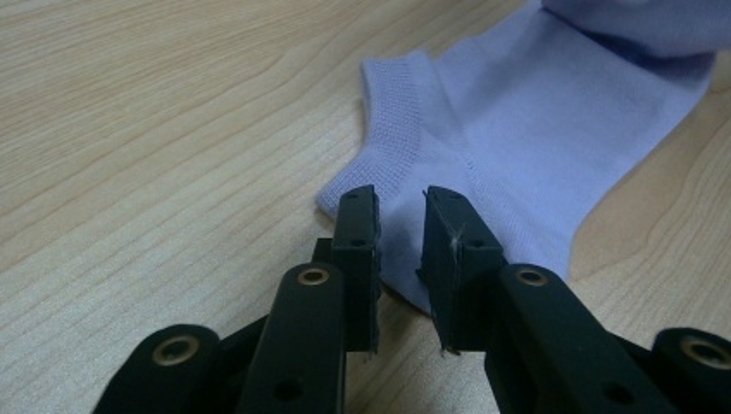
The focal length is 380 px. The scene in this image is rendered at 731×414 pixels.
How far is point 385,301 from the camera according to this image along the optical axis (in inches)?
3.83

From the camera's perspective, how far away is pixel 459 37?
16.5 cm

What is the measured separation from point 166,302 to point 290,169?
53 mm

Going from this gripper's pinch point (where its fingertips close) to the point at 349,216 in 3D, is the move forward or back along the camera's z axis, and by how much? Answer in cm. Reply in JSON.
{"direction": "back", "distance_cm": 3.3}

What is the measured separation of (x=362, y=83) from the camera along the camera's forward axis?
0.15 m

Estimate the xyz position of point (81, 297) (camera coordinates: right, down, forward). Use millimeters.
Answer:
(-75, 24, 98)

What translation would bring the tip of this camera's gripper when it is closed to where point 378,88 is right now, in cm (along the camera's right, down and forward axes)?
(-0.5, -4.9, 1.7)

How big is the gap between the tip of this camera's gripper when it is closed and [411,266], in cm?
1.8

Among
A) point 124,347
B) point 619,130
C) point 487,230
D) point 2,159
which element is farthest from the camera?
point 619,130

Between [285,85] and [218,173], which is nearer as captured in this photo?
[218,173]

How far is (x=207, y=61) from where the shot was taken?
14.3 centimetres

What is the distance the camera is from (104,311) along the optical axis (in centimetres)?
9.7

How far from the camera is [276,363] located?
0.05m

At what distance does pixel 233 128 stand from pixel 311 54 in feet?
0.15

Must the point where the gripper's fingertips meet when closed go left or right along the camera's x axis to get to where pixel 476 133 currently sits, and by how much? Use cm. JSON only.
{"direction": "right", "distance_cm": 3.1}

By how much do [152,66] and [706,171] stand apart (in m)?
0.21

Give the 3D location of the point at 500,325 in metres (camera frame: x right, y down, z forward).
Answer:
(0.024, 0.021, 0.066)

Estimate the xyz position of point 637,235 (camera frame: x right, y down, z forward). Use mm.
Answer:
(93, 10, 127)

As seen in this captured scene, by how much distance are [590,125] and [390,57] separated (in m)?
0.08

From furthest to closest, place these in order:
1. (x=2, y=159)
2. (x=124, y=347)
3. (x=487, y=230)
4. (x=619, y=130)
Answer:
(x=619, y=130) > (x=2, y=159) > (x=124, y=347) > (x=487, y=230)

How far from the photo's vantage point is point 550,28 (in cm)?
16.5

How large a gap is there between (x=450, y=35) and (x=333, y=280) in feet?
0.46

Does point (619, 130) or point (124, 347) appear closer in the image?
point (124, 347)

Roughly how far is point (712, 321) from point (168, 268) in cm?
16.4

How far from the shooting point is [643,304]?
115 mm

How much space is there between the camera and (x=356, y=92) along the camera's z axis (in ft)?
0.47

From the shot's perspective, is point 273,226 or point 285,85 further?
point 285,85
